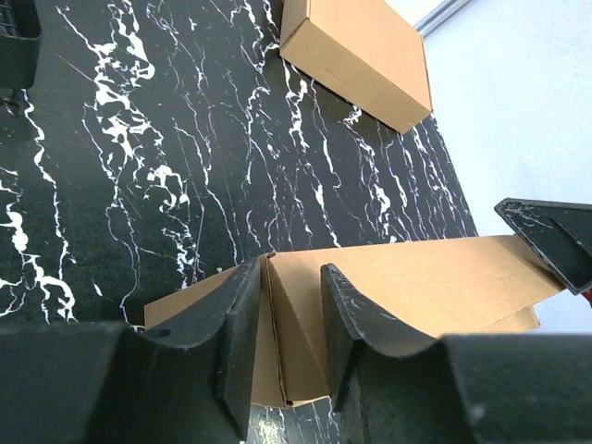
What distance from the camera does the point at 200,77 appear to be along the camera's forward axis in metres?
0.389

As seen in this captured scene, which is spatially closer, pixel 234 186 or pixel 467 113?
pixel 234 186

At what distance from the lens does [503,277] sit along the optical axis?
233mm

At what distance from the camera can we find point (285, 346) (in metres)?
0.141

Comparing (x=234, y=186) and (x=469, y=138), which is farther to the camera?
(x=469, y=138)

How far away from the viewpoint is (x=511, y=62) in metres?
0.663

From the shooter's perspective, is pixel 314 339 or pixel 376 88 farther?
pixel 376 88

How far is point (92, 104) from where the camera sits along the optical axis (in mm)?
308

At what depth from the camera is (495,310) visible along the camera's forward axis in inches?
7.93

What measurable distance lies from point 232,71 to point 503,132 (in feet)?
1.764

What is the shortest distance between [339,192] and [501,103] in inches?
17.28

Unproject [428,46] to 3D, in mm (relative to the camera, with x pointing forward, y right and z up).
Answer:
(781, 287, 391)

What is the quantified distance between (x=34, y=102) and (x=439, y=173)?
602 mm

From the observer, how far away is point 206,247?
0.333 meters

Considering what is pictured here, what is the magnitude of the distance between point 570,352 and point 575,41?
77.6cm

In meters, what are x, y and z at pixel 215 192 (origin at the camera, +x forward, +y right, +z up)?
(0.357, -0.080, 0.032)

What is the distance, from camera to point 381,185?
1.751 ft
